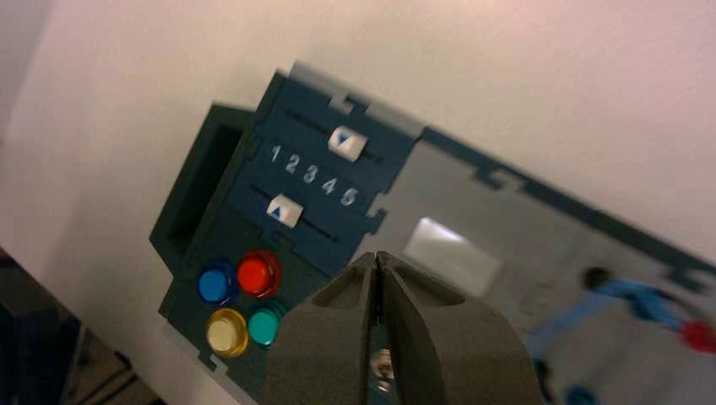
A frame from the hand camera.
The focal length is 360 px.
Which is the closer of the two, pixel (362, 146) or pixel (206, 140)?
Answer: pixel (362, 146)
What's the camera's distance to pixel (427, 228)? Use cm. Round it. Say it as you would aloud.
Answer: twenty-one centimetres
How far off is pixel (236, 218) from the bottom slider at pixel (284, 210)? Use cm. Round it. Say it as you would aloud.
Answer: five centimetres
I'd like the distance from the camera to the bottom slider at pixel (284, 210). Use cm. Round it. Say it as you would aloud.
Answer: twenty-two centimetres
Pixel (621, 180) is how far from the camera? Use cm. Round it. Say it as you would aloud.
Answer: twenty-five centimetres
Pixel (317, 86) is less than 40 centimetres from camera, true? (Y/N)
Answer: Y
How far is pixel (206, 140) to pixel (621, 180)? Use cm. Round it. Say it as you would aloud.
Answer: twenty-nine centimetres
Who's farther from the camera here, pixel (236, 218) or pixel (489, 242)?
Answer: pixel (236, 218)
